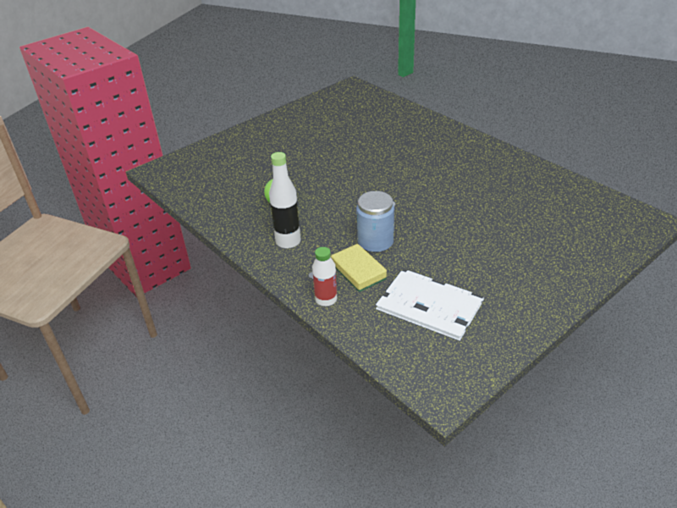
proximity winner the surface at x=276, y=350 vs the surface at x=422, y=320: The surface at x=422, y=320
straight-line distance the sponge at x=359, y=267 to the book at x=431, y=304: 0.2 m
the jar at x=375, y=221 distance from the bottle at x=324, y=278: 0.2 m
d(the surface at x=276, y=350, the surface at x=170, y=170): 0.9 m
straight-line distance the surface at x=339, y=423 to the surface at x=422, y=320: 0.9 m
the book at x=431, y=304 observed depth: 1.3 m
